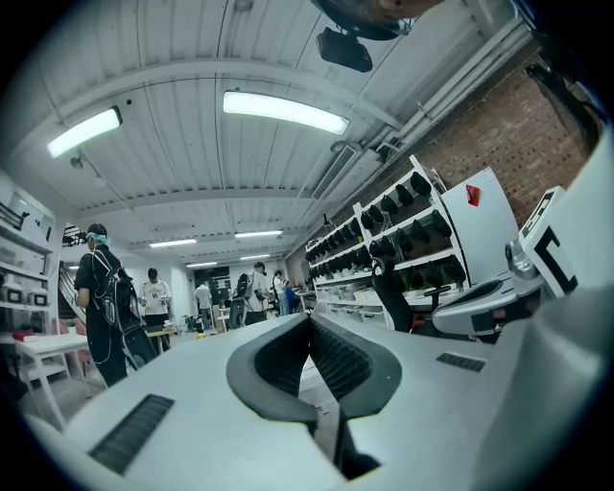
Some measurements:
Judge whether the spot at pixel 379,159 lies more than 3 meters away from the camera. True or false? False
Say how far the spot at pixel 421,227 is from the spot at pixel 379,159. Looks like 1.48 meters.
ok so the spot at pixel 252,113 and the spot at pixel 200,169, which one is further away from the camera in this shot My answer is the spot at pixel 200,169.
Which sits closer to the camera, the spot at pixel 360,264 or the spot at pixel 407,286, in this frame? Going with the spot at pixel 407,286.
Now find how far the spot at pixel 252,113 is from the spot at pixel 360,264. My estimate is 2.32 meters.
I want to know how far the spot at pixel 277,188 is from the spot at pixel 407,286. Somewhere around 2.74 meters.
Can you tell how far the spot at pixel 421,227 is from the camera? The spot at pixel 421,227 sits about 1.21 meters away.
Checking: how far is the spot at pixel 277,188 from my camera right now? Estimated at 2.81 meters.
